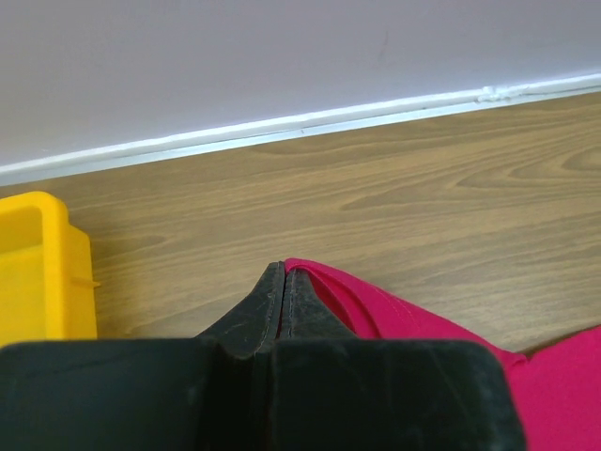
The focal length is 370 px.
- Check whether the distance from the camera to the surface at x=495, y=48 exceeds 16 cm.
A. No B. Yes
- B
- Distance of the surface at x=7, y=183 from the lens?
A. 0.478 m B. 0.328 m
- B
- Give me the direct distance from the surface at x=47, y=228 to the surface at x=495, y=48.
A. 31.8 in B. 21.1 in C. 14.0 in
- C
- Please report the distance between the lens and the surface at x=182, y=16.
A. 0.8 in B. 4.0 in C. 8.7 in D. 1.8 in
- C
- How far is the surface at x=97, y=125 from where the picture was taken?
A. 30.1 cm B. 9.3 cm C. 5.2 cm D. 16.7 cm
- A
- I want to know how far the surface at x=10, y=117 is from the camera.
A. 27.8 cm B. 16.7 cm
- A
